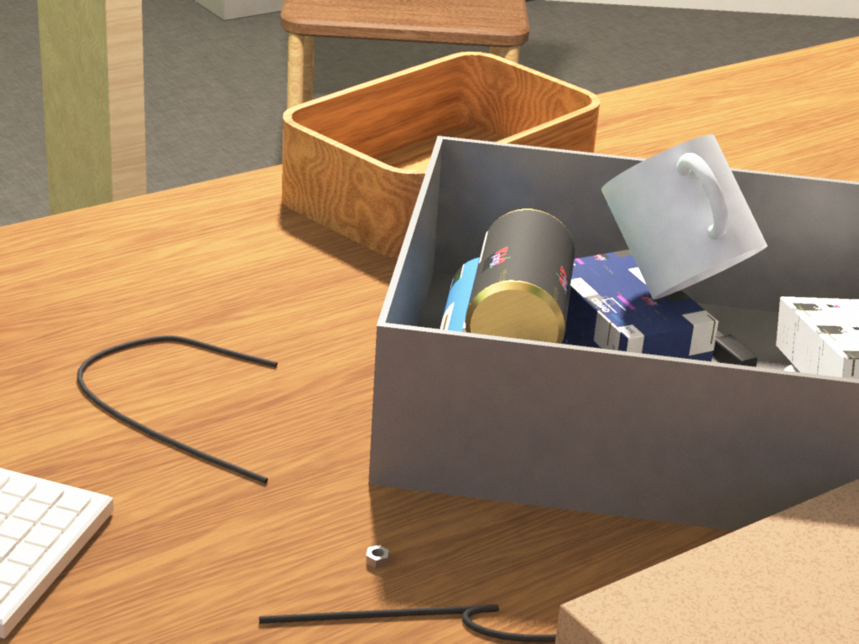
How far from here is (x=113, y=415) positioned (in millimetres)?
1132

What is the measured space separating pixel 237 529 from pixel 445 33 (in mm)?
1968

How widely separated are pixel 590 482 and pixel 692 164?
0.22 metres

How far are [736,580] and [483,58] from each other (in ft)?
2.48

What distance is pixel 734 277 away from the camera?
1.30m

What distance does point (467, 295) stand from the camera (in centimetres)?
118.8

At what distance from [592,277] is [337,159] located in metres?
0.27

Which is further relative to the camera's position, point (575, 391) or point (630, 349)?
point (630, 349)

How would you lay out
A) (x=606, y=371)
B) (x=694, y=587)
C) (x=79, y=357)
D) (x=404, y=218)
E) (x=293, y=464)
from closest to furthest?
(x=694, y=587)
(x=606, y=371)
(x=293, y=464)
(x=79, y=357)
(x=404, y=218)

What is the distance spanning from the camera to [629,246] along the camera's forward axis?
1.16m

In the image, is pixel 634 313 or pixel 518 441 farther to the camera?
pixel 634 313

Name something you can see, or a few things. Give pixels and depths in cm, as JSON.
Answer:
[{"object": "nut", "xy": [377, 557], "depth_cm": 100.6}, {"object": "mug", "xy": [683, 215], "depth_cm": 111.6}]

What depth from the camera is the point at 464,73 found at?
1567mm

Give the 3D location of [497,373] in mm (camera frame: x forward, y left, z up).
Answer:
(1029, -42, -32)

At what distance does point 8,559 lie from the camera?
0.97m

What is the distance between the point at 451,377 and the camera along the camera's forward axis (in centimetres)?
103.5

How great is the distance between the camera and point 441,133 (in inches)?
62.20

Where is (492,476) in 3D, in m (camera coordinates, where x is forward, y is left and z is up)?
(1.067, -0.041, -0.100)
